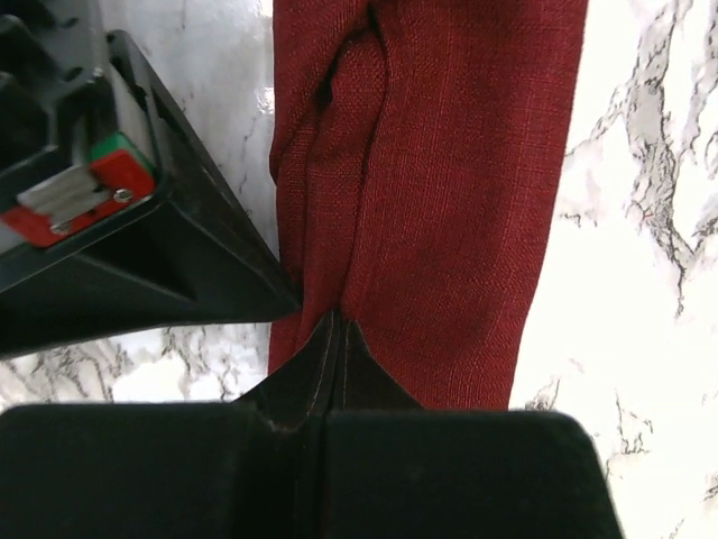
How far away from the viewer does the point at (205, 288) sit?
11.9 cm

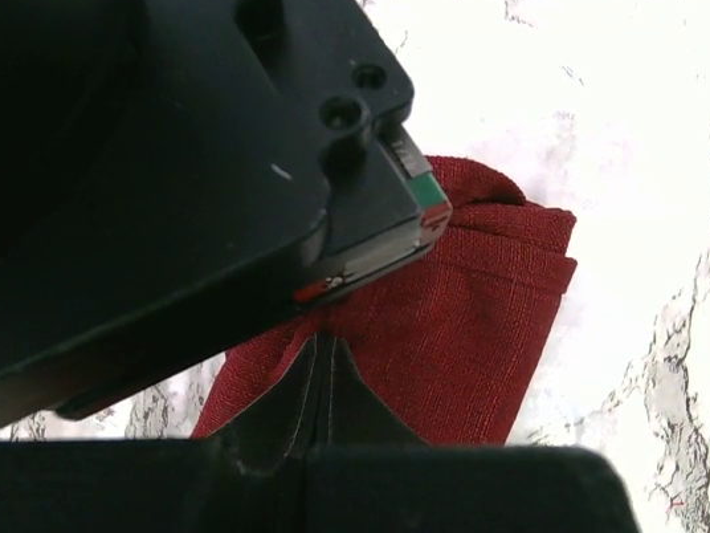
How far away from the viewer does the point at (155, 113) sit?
4.6 cm

